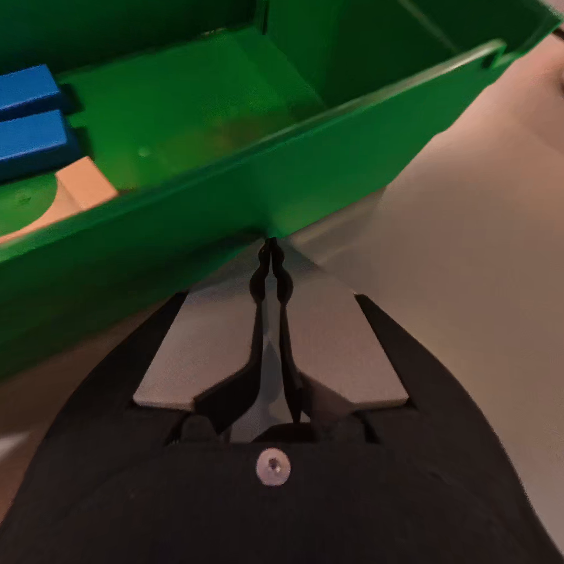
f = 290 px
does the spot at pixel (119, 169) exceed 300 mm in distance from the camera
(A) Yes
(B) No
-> (B)
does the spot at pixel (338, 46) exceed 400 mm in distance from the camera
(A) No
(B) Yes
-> (A)
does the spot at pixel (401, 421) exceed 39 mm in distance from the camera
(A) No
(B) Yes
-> (B)
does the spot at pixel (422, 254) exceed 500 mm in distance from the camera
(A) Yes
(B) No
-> (B)
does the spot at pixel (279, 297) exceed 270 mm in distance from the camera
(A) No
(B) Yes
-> (A)
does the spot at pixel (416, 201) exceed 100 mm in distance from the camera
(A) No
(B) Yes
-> (B)
